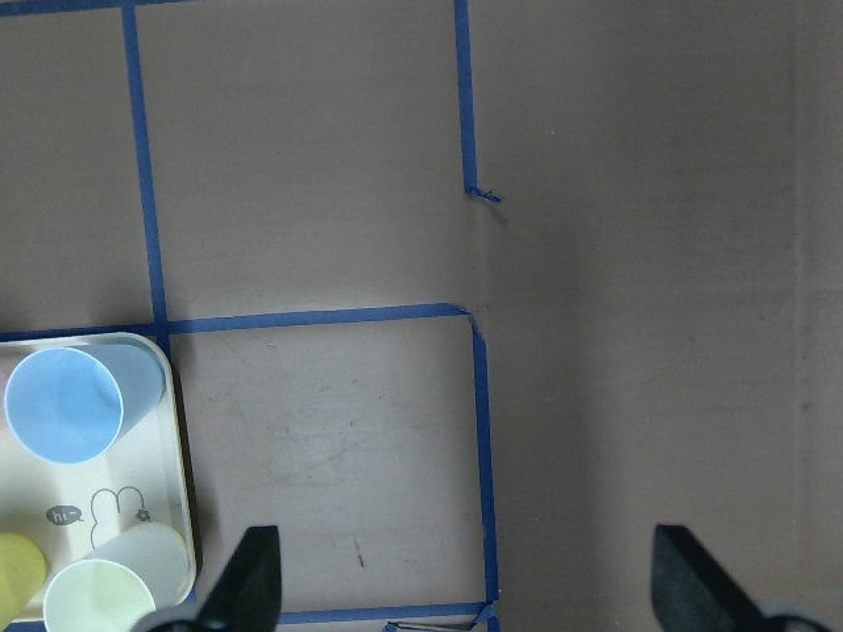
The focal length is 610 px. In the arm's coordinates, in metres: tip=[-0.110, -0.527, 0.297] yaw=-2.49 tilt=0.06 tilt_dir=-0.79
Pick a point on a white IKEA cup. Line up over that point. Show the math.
White IKEA cup: at (109, 598)
Where the gripper would land: (447, 371)
Offset right in the image ≈ -0.258 m
Offset up in the image ≈ -0.164 m
Image right, in the arm's axes = (cos(yaw), sin(yaw)) = (cos(-2.49), sin(-2.49)) = (-0.795, -0.606)
Image up, in the arm's axes = (-sin(yaw), cos(yaw)) = (0.606, -0.795)
Move = offset right × image right + offset up × image up = -0.258 × (-0.795, -0.606) + (-0.164) × (0.606, -0.795) = (0.106, 0.287) m
Target = tip + move = (-0.110, -0.527) + (0.106, 0.287) = (-0.004, -0.240) m
Distance to move = √(0.106² + 0.287²) = 0.306 m
Lined up already (within 0.02 m)? 0.306 ≥ 0.02, so no
